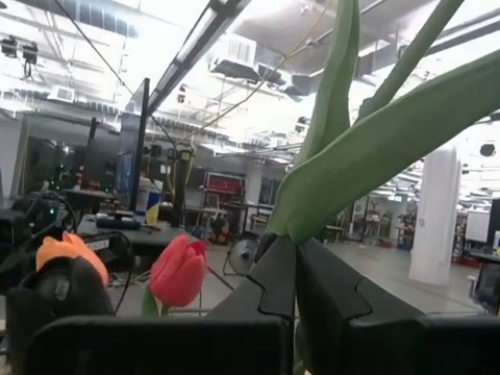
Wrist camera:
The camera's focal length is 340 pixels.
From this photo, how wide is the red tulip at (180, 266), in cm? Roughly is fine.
3 centimeters
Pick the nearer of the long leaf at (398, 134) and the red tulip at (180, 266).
the long leaf
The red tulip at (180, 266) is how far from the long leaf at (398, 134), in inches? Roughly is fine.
7 inches
